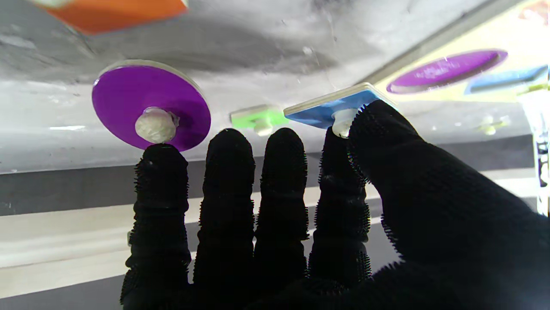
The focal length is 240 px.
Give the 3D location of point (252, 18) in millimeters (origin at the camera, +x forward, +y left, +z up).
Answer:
(67, 5, 40)

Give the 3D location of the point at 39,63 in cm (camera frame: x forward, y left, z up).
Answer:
(7.6, 7.6, 3.1)

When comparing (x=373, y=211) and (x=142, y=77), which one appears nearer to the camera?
(x=142, y=77)

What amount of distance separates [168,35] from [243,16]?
0.078ft

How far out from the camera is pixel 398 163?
2.42 inches

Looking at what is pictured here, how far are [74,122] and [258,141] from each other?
0.175 meters

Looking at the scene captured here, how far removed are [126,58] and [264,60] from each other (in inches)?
1.91

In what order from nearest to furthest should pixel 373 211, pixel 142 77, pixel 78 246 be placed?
pixel 142 77
pixel 78 246
pixel 373 211

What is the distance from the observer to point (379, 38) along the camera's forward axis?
85mm

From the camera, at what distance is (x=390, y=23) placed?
0.077 meters

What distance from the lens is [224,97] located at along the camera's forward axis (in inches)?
4.92

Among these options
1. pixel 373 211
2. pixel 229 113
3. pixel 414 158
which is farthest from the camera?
pixel 373 211

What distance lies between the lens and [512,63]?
10.9 cm

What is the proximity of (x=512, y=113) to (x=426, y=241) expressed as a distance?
0.351 metres

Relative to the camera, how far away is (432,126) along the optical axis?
0.308m

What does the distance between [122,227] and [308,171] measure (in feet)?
1.120

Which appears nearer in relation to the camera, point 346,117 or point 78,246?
point 346,117

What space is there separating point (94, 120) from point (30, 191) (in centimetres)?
27.1

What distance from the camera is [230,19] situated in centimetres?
6.6

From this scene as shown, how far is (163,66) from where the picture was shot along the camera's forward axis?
85mm

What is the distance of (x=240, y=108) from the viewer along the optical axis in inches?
5.74

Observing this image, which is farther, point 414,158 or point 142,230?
point 142,230

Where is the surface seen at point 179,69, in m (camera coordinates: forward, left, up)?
(0.090, 0.035, 0.034)
